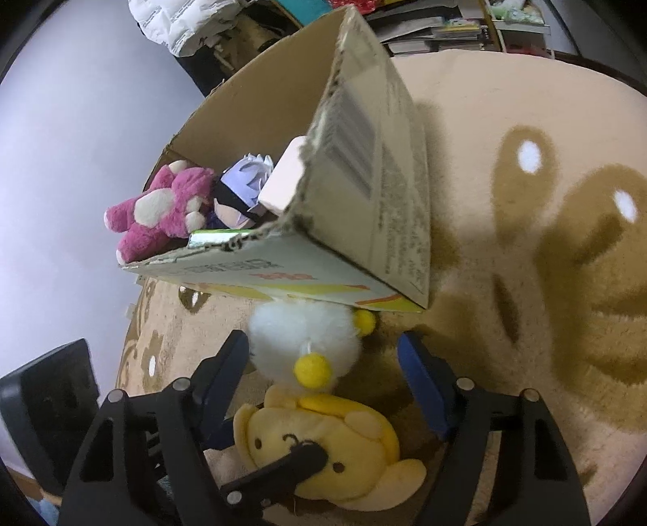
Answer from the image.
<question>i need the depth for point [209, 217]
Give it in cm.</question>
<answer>20.4 cm</answer>
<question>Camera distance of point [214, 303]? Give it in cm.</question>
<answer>24.7 cm</answer>
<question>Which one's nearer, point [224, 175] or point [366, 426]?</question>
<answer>point [366, 426]</answer>
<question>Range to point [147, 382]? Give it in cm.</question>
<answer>30.7 cm</answer>
